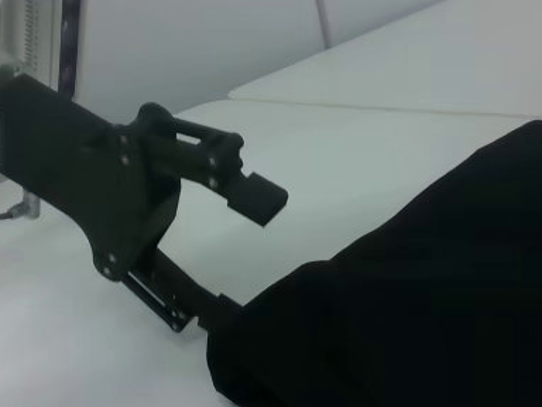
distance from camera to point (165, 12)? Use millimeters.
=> 943 mm
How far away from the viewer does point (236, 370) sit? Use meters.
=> 0.371 m
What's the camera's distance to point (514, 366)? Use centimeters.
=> 32.8 cm
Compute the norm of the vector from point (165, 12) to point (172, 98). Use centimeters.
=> 9.6 cm
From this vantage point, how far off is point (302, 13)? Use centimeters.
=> 103.3 cm
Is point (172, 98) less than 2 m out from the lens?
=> yes
